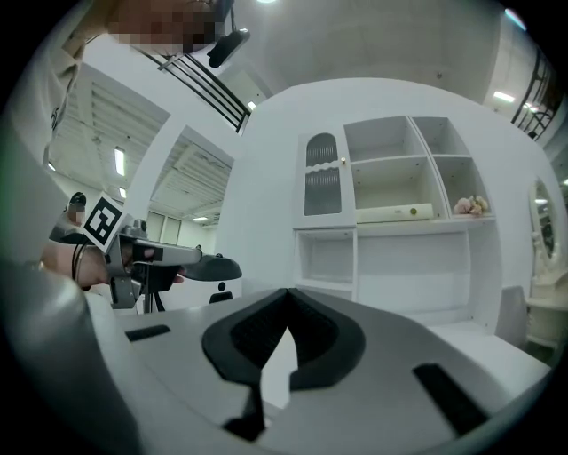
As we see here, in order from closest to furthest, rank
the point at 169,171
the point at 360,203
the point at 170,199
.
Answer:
the point at 360,203, the point at 169,171, the point at 170,199

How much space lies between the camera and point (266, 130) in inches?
60.03

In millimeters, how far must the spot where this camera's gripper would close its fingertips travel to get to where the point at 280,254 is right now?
856

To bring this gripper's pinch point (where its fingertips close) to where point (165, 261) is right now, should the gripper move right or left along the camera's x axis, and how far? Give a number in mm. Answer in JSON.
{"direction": "left", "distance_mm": 155}

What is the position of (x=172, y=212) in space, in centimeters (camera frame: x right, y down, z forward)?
(-491.6, -51.1, 477.6)

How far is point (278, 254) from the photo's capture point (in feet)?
3.145

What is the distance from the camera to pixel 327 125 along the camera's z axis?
1012mm

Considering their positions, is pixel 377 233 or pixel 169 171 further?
pixel 169 171

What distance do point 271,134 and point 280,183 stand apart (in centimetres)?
79.8

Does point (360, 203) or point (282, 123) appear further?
point (282, 123)

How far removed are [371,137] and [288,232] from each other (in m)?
0.850

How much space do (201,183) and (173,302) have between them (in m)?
2.904

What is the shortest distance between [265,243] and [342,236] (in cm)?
60.4

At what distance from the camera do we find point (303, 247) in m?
0.681

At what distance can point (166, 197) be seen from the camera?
337.5 cm

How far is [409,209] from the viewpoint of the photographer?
1.321 feet

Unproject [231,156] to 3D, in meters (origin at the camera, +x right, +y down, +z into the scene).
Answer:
(-0.743, -0.916, 1.625)

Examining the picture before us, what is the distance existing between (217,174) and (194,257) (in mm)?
2743

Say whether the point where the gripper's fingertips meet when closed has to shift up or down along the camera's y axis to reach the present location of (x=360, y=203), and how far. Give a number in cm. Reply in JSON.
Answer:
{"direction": "up", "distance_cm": 17.4}

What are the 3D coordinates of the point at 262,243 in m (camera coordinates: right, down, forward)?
(-0.193, 0.155, 1.061)

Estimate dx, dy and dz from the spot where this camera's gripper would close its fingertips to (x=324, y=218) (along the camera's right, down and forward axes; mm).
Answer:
(172, -81, 461)

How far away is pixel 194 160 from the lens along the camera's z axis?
6.367ft

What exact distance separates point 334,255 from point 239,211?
101.5 centimetres

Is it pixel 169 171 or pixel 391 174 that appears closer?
pixel 391 174

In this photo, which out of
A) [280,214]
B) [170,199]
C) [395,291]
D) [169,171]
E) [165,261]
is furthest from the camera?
[170,199]

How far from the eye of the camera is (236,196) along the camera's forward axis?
1.427 metres

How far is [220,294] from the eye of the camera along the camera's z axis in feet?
2.163
